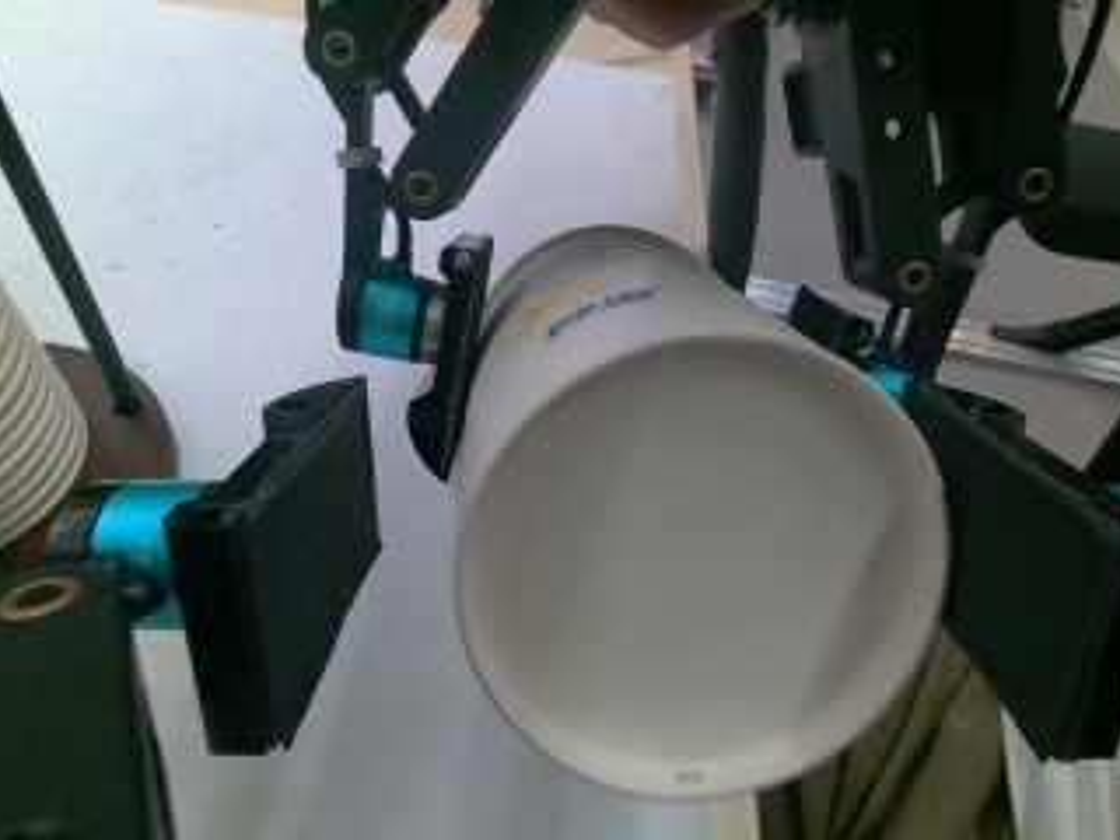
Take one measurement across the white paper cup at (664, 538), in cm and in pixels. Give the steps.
Real size ~ 5.1 cm
Endpoints: (526, 738), (804, 338)
Size in pixels = sqrt((804 - 526)**2 + (738 - 338)**2) = 487 px
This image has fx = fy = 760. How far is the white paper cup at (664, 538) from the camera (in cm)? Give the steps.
Distance = focal length * real size / size in pixels = 760 * 5.1 / 487 = 8.0 cm
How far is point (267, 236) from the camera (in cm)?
31.3
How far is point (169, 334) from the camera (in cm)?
27.3
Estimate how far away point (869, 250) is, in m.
0.13
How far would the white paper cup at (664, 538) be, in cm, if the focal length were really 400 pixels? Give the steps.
Distance = focal length * real size / size in pixels = 400 * 5.1 / 487 = 4.2 cm
